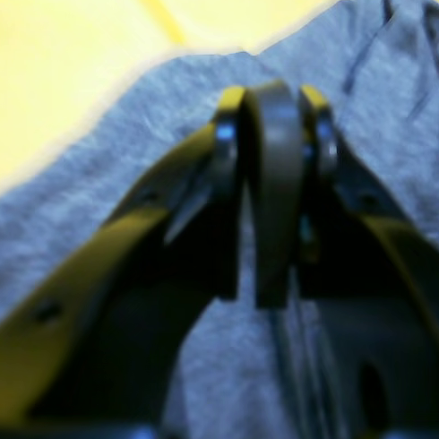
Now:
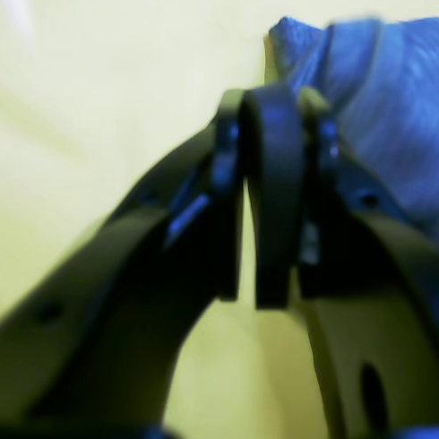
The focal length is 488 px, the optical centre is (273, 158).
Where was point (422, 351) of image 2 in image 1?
on the gripper
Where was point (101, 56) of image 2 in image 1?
out of view
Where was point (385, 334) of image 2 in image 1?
on the gripper
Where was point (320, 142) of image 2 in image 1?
on the gripper
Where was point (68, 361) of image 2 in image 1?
on the gripper
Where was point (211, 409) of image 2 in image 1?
out of view
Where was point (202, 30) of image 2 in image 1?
out of view
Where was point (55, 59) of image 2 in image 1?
out of view
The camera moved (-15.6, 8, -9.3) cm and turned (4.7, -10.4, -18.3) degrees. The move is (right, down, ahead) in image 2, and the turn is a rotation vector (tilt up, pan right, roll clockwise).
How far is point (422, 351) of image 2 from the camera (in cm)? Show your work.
Match in image 1: it moves with the camera, so can't triangulate
Depth by eye ~ 6.2 cm
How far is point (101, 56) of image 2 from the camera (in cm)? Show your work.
Match in image 1: out of view, so can't triangulate
Depth by eye ~ 17.4 cm
